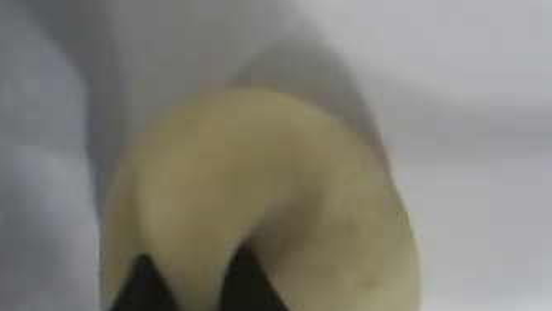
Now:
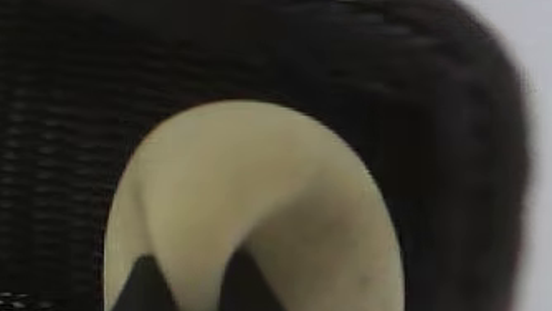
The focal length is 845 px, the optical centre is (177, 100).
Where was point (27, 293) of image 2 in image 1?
out of view
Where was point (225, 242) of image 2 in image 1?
moved
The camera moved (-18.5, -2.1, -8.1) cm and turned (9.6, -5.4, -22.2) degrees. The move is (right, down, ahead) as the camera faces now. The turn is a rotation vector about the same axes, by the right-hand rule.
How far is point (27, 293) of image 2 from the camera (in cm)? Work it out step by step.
Match in image 1: out of view, so can't triangulate
Estimated depth ≈ 37.6 cm
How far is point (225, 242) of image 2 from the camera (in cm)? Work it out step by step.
Match in image 1: it moved, so can't triangulate
Estimated depth ≈ 11.2 cm
